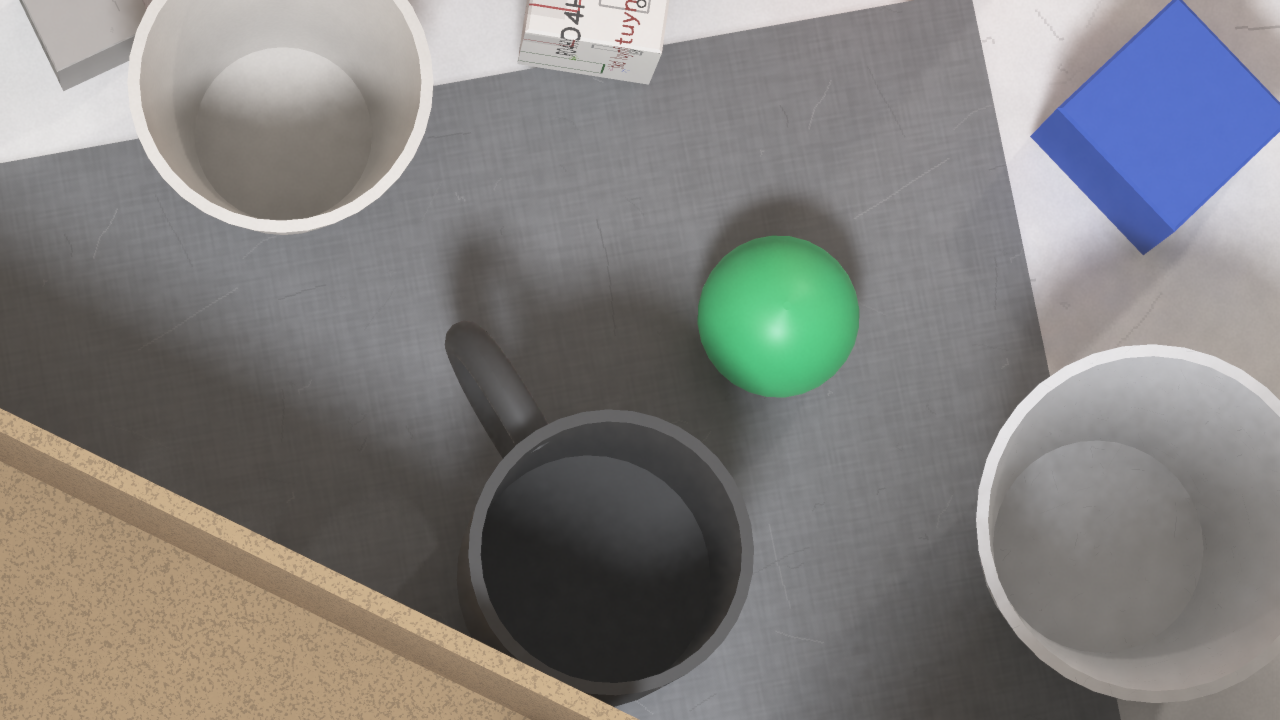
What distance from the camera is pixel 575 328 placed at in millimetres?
1135

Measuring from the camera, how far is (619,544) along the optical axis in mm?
1125

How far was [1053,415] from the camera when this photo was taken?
1093mm

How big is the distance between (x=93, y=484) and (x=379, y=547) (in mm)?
117

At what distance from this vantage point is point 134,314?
1.13 metres

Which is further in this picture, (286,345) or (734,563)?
(286,345)

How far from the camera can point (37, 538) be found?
1.11m

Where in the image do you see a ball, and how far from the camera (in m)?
(778, 316), 1.096 m

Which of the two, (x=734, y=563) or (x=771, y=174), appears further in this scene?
(x=771, y=174)

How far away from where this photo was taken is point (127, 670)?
111.2 centimetres

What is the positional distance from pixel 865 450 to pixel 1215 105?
0.431ft

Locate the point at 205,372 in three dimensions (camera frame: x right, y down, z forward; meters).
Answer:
(-0.116, 0.003, 1.126)

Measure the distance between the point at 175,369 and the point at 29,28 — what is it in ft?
0.33

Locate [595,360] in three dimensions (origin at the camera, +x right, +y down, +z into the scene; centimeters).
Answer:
(-1.2, 0.0, 113.4)

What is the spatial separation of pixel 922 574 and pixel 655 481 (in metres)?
0.08

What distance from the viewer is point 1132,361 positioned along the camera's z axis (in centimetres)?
106.6

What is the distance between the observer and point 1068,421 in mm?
1110
